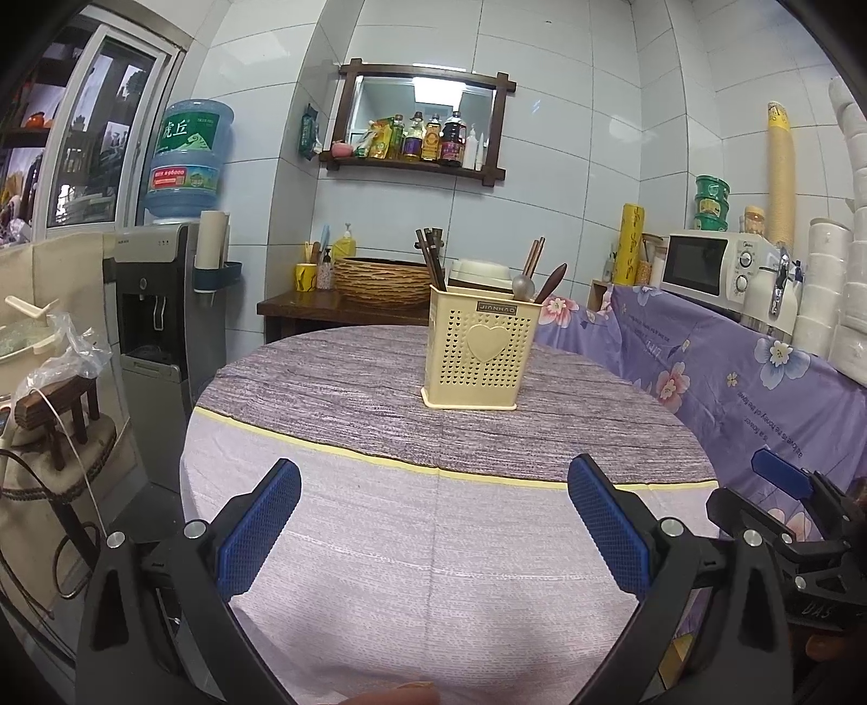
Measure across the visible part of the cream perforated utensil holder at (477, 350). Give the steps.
True size ≈ 13.8 cm
Opposite edges: (427, 345), (529, 355)
Size in pixels = √((529 - 427)² + (355 - 345)²) = 102 px
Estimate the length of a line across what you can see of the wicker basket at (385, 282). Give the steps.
True size ≈ 14.9 cm
Opposite edges: (379, 307), (383, 259)
Size in pixels = √((383 - 379)² + (307 - 259)²) = 48 px
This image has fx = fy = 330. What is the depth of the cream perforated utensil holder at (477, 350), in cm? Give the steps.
Depth = focal length · true size / size in pixels = 330 · 13.8 / 102 = 44.6 cm
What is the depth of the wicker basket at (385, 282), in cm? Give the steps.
Depth = focal length · true size / size in pixels = 330 · 14.9 / 48 = 102.4 cm
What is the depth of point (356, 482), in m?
0.28
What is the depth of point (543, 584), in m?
0.19
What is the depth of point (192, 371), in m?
0.83
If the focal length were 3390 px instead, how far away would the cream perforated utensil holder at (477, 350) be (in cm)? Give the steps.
Depth = focal length · true size / size in pixels = 3390 · 13.8 / 102 = 458.6 cm
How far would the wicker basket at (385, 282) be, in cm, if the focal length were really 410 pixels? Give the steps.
Depth = focal length · true size / size in pixels = 410 · 14.9 / 48 = 127.3 cm
